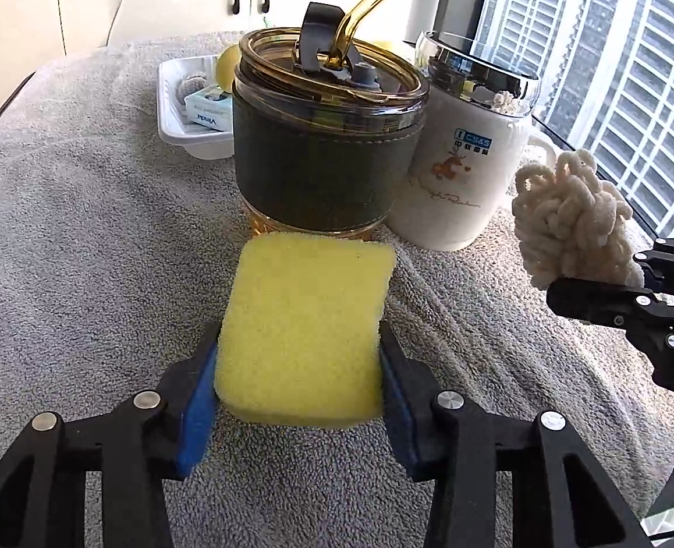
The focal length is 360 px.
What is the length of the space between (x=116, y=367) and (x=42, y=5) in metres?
0.697

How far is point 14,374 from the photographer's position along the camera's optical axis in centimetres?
11.9

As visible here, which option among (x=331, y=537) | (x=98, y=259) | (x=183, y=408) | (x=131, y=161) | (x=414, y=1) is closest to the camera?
(x=183, y=408)

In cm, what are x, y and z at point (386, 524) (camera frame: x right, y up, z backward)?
(2.3, -10.3, -12.1)

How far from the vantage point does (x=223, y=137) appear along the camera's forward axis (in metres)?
0.216

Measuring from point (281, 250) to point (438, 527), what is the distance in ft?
0.329

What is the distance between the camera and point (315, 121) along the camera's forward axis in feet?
0.390

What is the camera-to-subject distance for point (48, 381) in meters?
0.124

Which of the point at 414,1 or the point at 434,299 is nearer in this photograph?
the point at 434,299

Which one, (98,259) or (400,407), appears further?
(98,259)

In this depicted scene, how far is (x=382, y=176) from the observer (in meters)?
0.146

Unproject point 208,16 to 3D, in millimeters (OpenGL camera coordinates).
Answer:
(-235, 491, -524)

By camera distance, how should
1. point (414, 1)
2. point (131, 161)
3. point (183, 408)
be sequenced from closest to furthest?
point (183, 408) < point (131, 161) < point (414, 1)

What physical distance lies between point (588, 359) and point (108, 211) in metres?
0.329

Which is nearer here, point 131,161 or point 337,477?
point 337,477

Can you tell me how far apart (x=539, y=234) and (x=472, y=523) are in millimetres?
130

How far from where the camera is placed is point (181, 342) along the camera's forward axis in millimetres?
156

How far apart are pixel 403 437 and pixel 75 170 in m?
0.284

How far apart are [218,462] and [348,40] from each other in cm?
18.7

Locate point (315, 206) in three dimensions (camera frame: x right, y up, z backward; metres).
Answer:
(-0.009, 0.028, -0.149)

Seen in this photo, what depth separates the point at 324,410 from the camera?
98 mm

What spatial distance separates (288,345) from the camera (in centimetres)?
10.6

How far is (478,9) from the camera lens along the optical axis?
2.125ft
